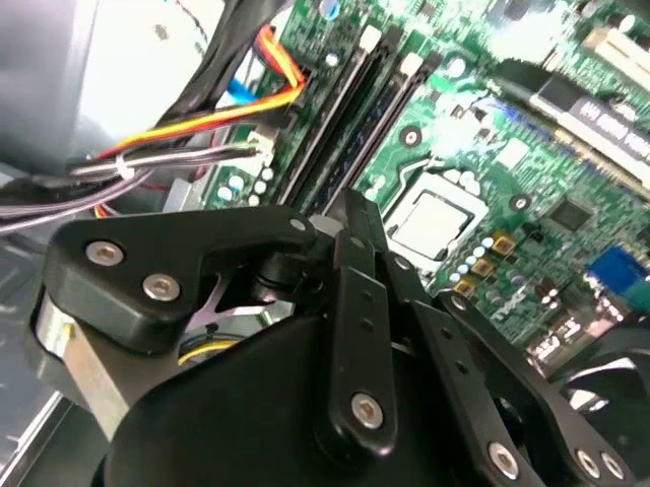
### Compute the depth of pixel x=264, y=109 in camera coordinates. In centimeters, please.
16.4 centimeters

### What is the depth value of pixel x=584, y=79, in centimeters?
19.1 centimeters

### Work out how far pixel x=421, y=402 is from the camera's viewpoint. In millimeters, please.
79 millimeters

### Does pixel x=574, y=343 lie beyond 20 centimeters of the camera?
yep

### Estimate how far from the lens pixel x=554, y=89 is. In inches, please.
5.2 inches

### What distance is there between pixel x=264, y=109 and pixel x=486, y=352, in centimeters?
12.2 centimeters

